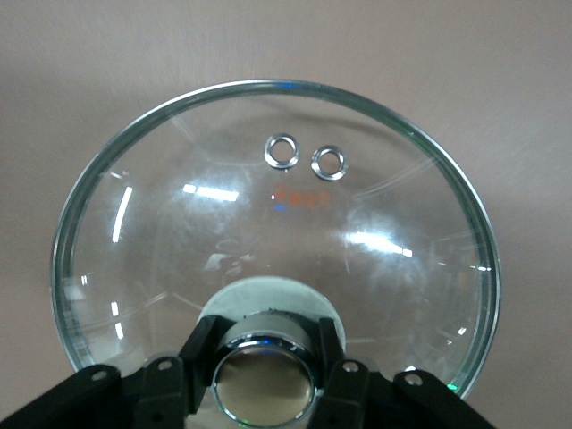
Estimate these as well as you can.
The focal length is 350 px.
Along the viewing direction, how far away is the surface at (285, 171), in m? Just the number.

0.210

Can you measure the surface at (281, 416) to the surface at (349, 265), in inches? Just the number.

4.3

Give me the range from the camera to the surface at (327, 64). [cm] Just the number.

21.4

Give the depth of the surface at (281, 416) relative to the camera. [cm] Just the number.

13.7

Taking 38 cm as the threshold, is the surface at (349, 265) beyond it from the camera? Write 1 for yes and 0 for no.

0

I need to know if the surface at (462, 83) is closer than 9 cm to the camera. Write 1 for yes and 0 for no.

0

